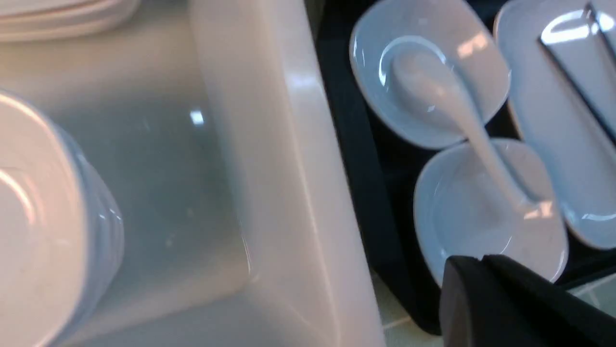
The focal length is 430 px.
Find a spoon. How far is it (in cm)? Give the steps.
Location: (430, 83)
Opposite edges: (404, 50), (527, 218)
Apparent size = √((527 − 404)² + (218 − 50)²) = 208 px
Actual size ≈ 16.7 cm
Distance = focal length × actual size / apparent size = 430 × 16.7 / 208 = 34.5 cm
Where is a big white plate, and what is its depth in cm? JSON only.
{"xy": [559, 129], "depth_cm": 37.6}
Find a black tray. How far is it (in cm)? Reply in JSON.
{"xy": [383, 160], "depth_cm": 33.0}
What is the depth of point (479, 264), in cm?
10.8
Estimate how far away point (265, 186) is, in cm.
21.9
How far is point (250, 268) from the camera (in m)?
0.300
